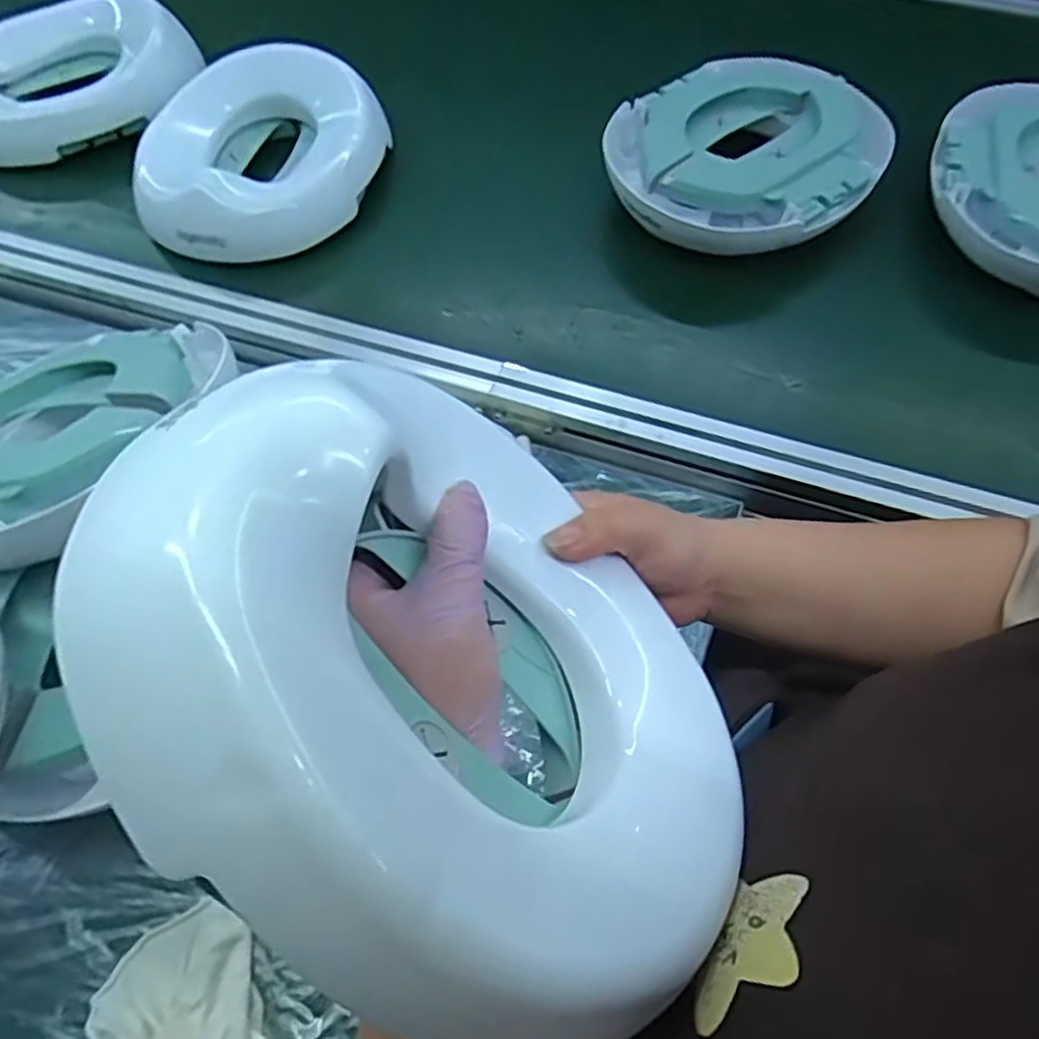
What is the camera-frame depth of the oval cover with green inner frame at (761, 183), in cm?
75.2
